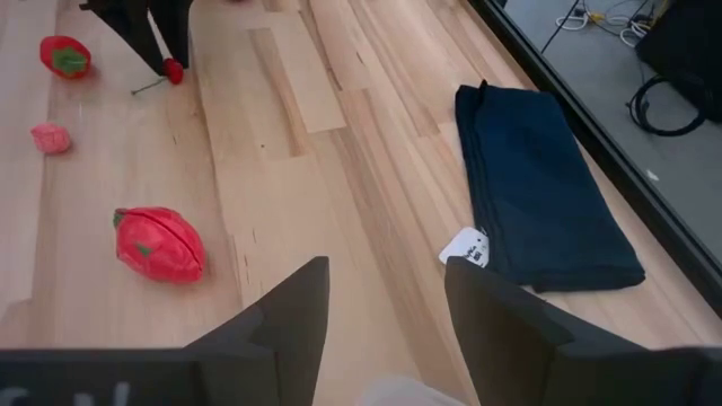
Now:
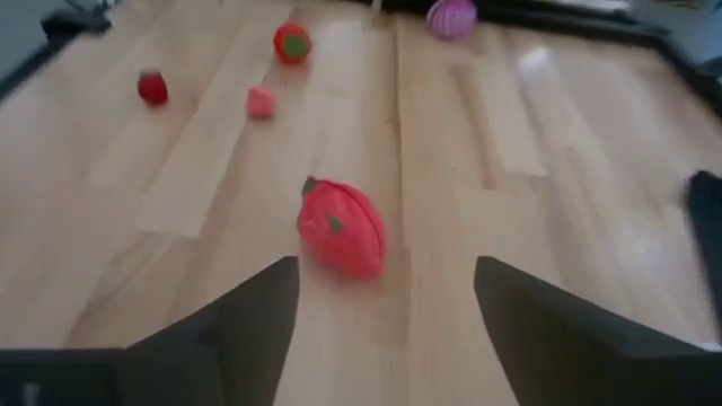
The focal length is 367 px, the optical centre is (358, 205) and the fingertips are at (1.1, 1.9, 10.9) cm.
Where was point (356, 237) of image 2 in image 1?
[168, 254]
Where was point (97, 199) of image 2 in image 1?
out of view
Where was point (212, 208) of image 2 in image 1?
[36, 263]
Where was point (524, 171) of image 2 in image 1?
[324, 128]
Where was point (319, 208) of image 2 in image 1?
[130, 239]
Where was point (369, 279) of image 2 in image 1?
[193, 279]
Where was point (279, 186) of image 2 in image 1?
[98, 219]
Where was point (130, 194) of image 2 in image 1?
out of view
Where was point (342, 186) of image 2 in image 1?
[145, 213]
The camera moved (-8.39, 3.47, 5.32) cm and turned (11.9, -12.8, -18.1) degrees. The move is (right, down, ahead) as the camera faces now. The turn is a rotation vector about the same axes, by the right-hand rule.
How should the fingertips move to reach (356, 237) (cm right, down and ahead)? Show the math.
Same point in image 1: (168, 254)
Lens distortion: small
Without the rotation = (168, 254) rotated by (-11.9, 12.8, 18.1) degrees = (241, 279)
Disparity in x = 241 - 356 = -115 px
Pixels from centre = 241 - 358 = -117 px
Depth = (focal length * move right - pixels from centre * move ahead) / disparity = (367 * (-8.39) - (-117) * 5.32) / (-115) = (-3079.13 - (-622.44)) / (-115) = -2456.69 / (-115) = 21.4 cm
Right of the camera = (x - centre x) * depth / focal length = (356 - 358) * 21.4 / 367 = -0.1 cm
Down from the camera = (y - centre y) * depth / focal length = (237 - 205) * 21.4 / 367 = 1.9 cm
Offset = (right, down, depth) - fingertips = (-0.1, 1.9, 21.4) - (1.1, 1.9, 10.9) = (-1.2, 0.0, 10.5) cm
If I closed now, would that point be between the fingertips? no
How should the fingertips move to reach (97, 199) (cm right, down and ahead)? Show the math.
Same point in image 1: out of view, so can't triangulate
Depth ~ 25.0 cm
Right of the camera ~ -18.0 cm
Down from the camera ~ -0.4 cm
Offset = (right, down, depth) - fingertips = (-18.0, -0.4, 25.0) - (1.1, 1.9, 10.9) = (-19.1, -2.3, 14.1) cm
If I closed now, would that point be between the fingertips? no
